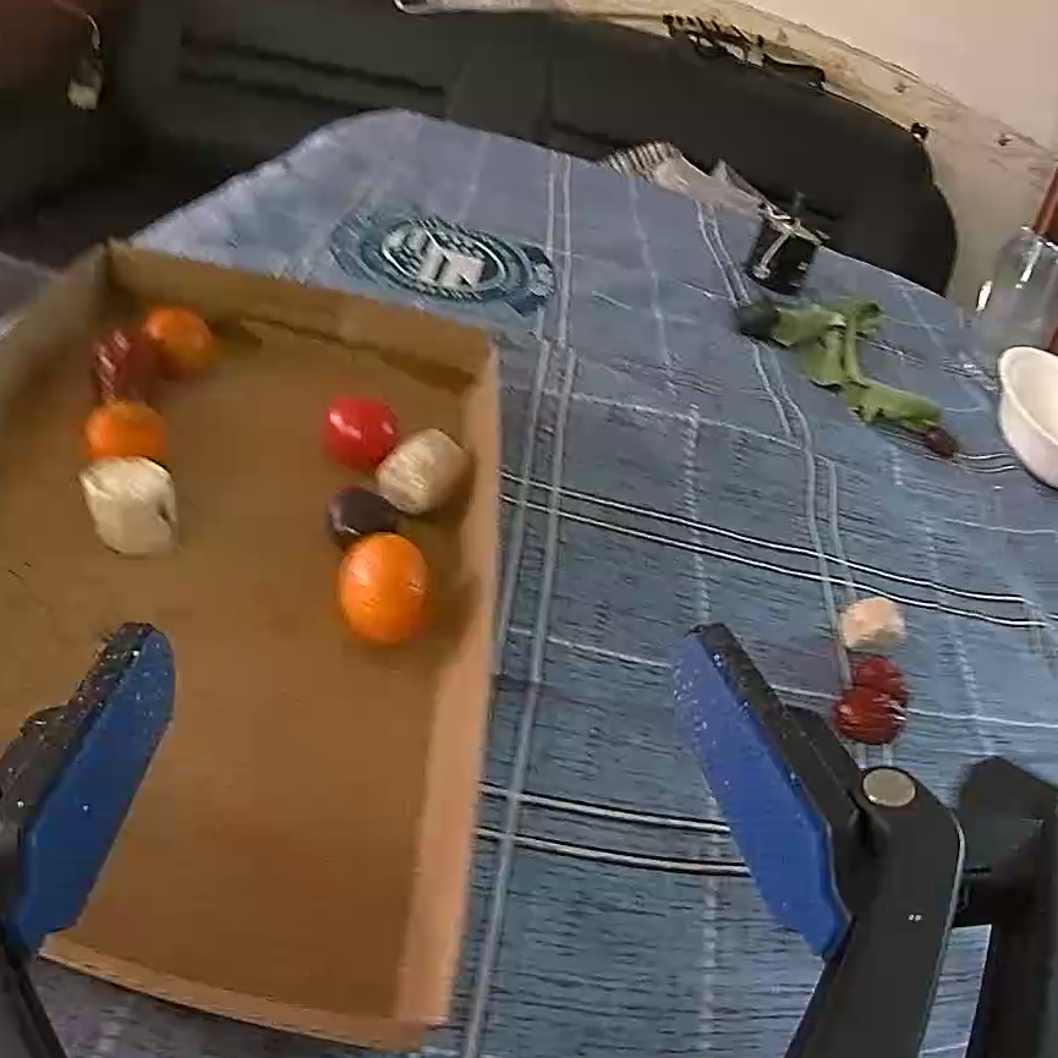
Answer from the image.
Which lies at a shorter distance from the camera: the orange at <383, 573> or the cardboard tray at <289, 865>?
[A] the cardboard tray
[B] the orange
=> A
Please work out how wide the orange at <383, 573> is.
[A] 4.7 cm
[B] 2.9 cm
=> B
From the camera, how far is the red fruit at <363, 428>?
[A] 104.7 cm
[B] 56.7 cm
[C] 30.7 cm
=> C
